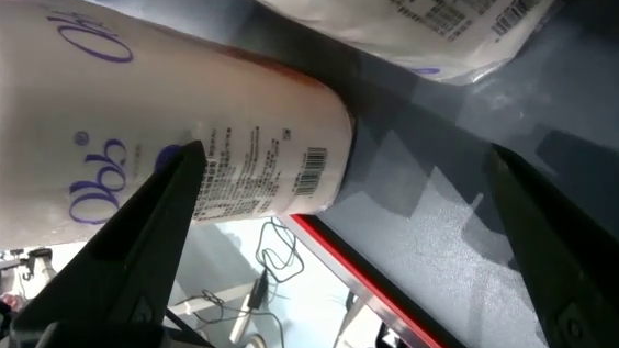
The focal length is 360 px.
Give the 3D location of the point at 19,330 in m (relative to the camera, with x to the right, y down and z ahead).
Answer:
(-0.052, 0.028, 0.065)

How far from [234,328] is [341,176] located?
1447 mm

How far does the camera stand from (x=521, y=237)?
9.9 centimetres

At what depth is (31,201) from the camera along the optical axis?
0.312ft

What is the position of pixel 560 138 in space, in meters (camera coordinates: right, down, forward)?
(0.096, -0.013, 0.135)

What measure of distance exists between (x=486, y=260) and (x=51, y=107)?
6.66 inches

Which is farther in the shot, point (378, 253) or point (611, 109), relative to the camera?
point (378, 253)

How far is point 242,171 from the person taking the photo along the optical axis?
146 mm

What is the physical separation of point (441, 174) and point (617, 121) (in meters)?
0.07

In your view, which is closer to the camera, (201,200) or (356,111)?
(201,200)

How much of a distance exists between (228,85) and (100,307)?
9.5cm

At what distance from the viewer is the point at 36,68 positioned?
0.09 meters

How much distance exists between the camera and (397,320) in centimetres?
19.3

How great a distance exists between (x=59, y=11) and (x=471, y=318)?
0.20 m

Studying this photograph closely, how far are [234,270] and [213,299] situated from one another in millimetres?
196

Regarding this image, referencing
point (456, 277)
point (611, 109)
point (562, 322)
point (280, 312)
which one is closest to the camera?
point (562, 322)

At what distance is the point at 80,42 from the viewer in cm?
10.4

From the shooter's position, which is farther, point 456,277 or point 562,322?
point 456,277

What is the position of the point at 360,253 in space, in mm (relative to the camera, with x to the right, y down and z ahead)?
(29, 45, 206)

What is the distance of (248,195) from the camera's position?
15.6 cm

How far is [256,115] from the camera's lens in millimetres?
147

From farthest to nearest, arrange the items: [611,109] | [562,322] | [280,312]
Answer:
1. [280,312]
2. [611,109]
3. [562,322]

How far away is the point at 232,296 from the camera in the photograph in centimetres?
144.3
